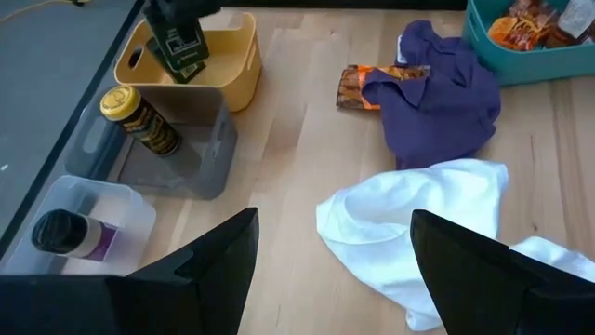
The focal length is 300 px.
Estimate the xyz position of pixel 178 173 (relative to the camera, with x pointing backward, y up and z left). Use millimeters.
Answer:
(-450, -4, 183)

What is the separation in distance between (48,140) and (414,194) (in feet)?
6.86

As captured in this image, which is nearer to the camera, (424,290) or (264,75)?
(424,290)

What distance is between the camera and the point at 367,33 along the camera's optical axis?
502 millimetres

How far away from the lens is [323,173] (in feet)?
1.35

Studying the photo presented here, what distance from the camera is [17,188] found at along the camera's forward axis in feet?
5.22

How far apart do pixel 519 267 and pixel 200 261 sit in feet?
0.23

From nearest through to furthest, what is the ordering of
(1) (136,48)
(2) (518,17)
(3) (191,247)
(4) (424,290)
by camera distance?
1. (3) (191,247)
2. (4) (424,290)
3. (2) (518,17)
4. (1) (136,48)

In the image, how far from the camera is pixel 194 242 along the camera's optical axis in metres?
0.08

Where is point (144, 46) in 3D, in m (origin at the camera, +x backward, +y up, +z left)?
(-0.492, 0.204, 0.257)

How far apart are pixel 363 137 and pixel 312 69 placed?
15.1cm

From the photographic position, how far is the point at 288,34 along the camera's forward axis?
53.0cm

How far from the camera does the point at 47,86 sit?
188.8 centimetres

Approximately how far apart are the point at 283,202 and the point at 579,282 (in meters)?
0.36

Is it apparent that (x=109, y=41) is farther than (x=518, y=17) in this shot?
Yes

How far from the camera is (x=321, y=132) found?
1.442 feet

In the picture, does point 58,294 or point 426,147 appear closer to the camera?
point 58,294

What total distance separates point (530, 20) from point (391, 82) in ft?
0.88

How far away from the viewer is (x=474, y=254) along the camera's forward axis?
7.1cm

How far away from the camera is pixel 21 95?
1887 mm

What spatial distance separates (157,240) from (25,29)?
275.2cm

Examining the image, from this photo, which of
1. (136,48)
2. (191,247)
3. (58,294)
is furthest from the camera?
(136,48)

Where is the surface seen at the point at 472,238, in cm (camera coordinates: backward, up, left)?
(-7.9, -1.8, -4.6)
